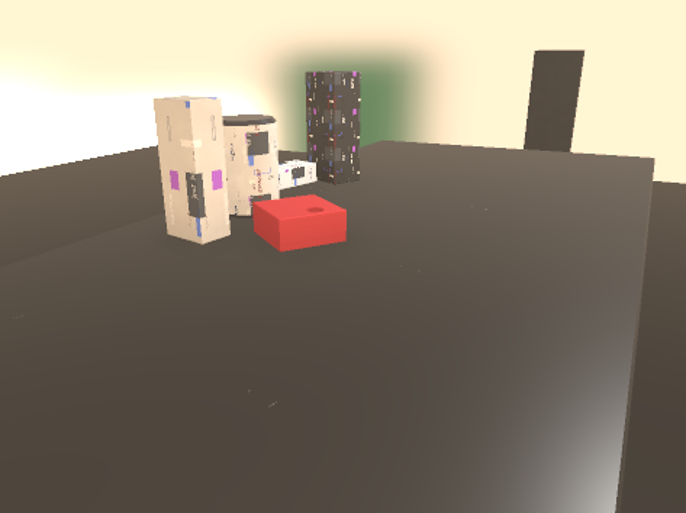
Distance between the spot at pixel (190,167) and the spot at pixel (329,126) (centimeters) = 29.9 cm
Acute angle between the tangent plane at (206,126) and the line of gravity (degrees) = 0°
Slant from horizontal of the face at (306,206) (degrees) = 2°
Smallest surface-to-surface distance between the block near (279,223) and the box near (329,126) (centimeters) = 19.0 cm
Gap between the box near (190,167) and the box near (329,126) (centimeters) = 25.2 cm
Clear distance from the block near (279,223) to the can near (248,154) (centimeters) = 4.6 cm
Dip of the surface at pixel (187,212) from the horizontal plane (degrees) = 90°
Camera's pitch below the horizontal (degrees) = 20°
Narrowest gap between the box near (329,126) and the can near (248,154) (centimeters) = 13.4 cm
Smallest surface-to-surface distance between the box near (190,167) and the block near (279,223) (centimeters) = 2.6 cm
